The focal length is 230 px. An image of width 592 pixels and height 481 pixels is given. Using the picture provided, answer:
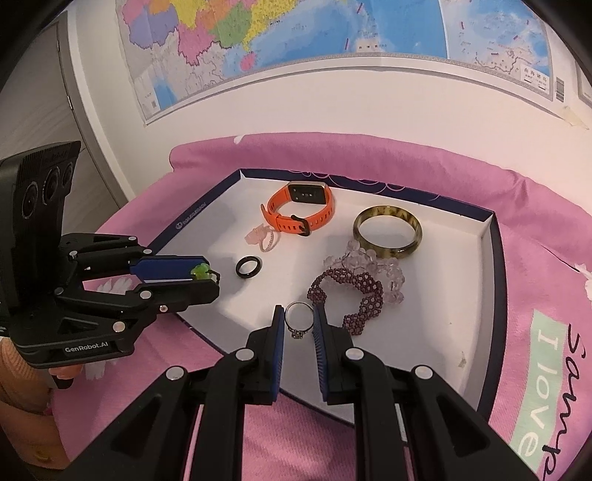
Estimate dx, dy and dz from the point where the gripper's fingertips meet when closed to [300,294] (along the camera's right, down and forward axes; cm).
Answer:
(0.1, -0.8, 3.7)

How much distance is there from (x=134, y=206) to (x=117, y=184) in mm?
1038

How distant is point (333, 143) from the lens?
0.27 meters

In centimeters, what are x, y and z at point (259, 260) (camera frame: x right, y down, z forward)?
(-3.3, 0.4, 19.3)

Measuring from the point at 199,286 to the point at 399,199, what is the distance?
18.3 cm

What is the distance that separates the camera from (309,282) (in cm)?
17.1

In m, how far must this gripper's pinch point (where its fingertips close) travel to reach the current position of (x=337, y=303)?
0.04

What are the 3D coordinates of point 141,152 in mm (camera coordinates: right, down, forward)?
(-619, -413, 674)

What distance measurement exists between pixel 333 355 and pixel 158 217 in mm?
346

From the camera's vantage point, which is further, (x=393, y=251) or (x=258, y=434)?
(x=393, y=251)

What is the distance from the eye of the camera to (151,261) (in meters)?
0.14

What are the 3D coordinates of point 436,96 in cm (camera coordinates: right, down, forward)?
(15.5, -17.7, 16.8)

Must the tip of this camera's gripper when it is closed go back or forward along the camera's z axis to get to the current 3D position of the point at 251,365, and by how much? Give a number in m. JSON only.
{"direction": "back", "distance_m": 0.054}

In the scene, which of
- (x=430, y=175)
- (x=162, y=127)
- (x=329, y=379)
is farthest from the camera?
(x=162, y=127)

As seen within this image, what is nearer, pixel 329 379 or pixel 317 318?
pixel 329 379

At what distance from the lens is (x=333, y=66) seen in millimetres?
207

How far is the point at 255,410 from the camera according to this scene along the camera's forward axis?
0.373ft

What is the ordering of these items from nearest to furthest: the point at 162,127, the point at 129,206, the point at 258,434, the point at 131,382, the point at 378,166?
1. the point at 258,434
2. the point at 131,382
3. the point at 378,166
4. the point at 129,206
5. the point at 162,127

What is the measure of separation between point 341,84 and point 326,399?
31.0 cm

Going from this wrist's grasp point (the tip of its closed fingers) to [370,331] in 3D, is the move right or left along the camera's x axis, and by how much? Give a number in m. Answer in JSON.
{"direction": "right", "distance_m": 0.046}

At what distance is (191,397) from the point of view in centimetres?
6.4

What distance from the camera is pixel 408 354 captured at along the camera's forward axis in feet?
0.39

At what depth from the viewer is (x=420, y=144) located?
22.1cm

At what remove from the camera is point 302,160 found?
0.31 metres

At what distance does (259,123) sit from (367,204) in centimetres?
25.2

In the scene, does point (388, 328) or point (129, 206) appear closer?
point (388, 328)
